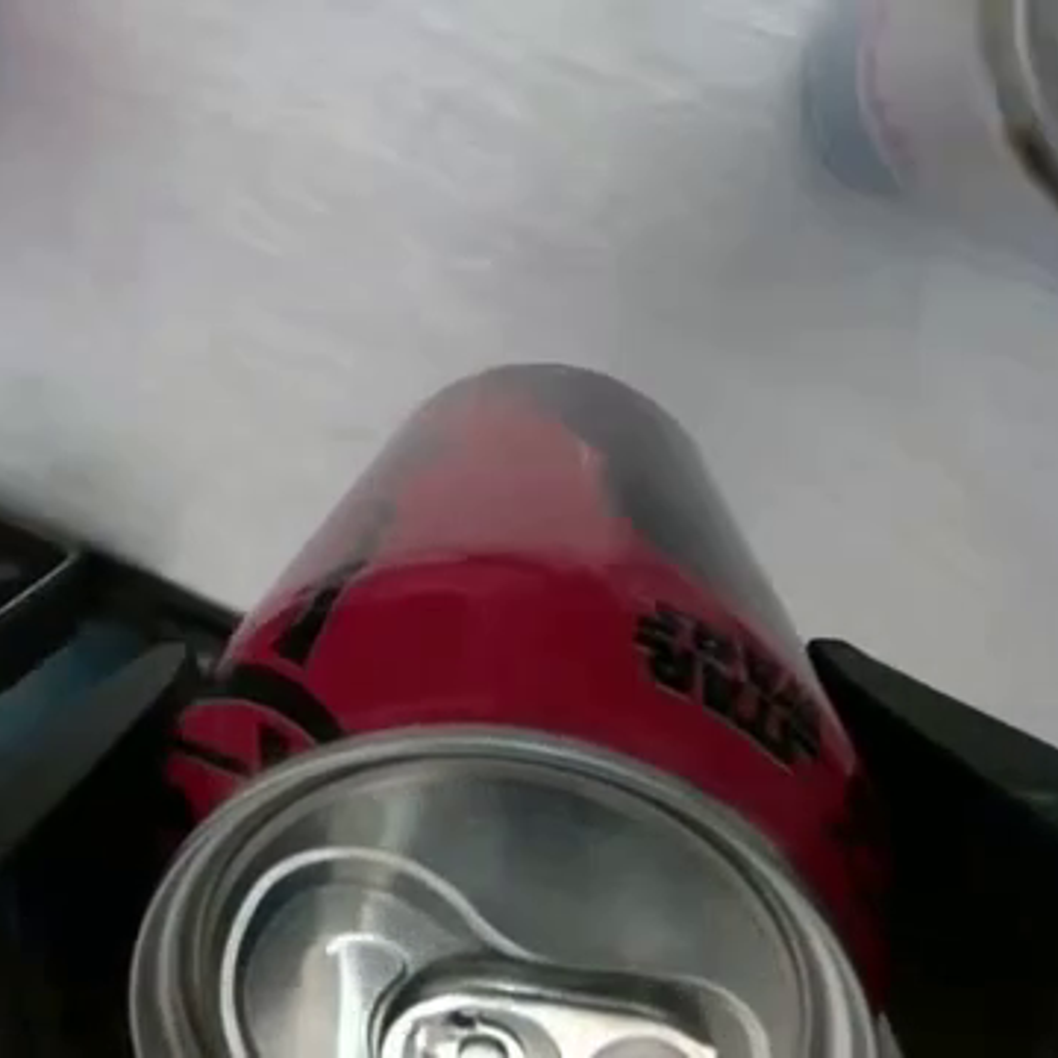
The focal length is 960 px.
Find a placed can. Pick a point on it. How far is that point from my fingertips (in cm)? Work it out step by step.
Where the fingertips would meet: at (512, 692), depth: about 10.9 cm
Placed can: at (601, 853), depth: about 6.7 cm
Forward = object depth - fingertip depth = 6.7 - 10.9 = -4.2 cm
Right of the fingertips: about 0.2 cm
Down from the fingertips: about 0.4 cm
Total distance = sqrt(forward^2 + right^2 + down^2) = sqrt((-4.2)^2 + 0.2^2 + 0.4^2) = 4.2 cm
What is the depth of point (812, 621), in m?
0.24
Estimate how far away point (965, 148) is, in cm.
19.2
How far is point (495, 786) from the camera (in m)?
0.07
